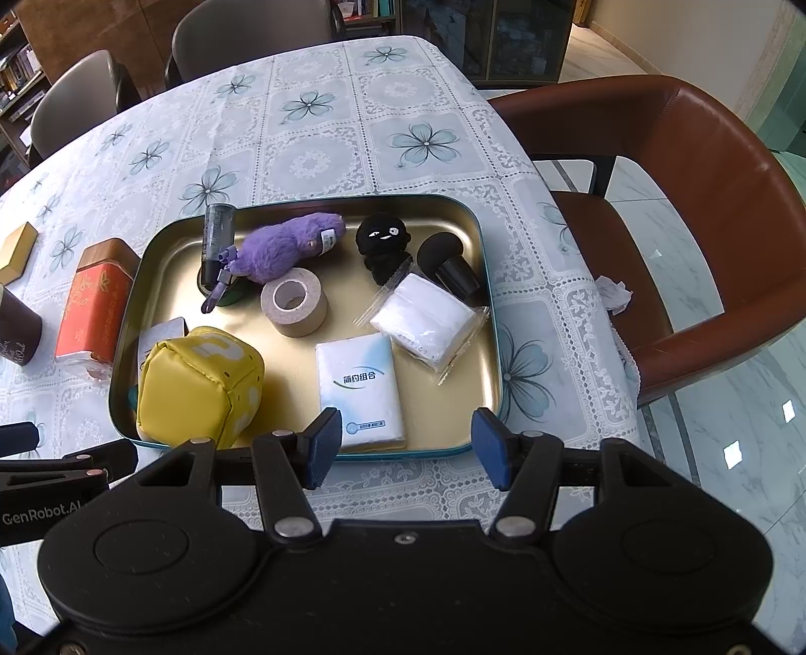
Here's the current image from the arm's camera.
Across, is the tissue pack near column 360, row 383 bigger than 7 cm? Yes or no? No
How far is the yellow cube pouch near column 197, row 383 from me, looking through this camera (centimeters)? 18.5 cm
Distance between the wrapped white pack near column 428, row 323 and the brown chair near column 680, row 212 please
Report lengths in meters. 0.654 m
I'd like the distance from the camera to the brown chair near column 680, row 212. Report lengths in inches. 22.6 in
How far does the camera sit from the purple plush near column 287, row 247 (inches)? 10.9 in
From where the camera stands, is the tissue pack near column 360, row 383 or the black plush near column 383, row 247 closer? The tissue pack
